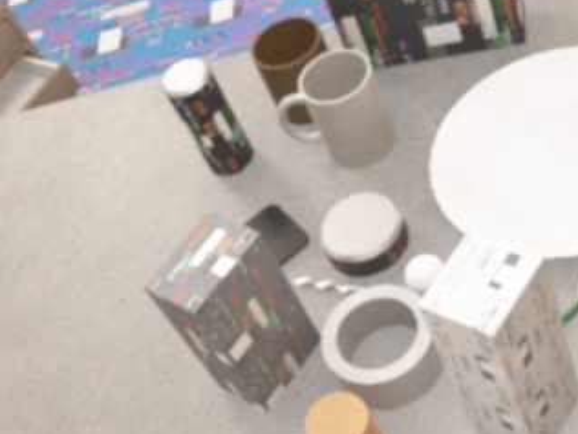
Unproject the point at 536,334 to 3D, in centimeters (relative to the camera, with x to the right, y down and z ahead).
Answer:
(18.4, 8.6, 80.7)

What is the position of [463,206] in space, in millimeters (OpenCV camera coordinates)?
(171, -11, 1073)

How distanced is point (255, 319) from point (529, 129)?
1.195 feet

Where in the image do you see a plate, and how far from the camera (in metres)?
[571, 151], 1.086 metres

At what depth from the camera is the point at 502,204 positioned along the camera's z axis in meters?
1.07

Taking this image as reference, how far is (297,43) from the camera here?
1.25 m

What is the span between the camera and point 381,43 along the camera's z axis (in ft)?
4.03

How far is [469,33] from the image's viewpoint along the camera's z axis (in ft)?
3.95

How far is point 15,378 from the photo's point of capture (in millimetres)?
1155

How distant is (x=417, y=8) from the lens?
1.19 m

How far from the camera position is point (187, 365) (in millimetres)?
1088

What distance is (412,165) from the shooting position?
1151 millimetres

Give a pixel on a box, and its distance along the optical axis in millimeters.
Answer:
(235, 310), 937 millimeters
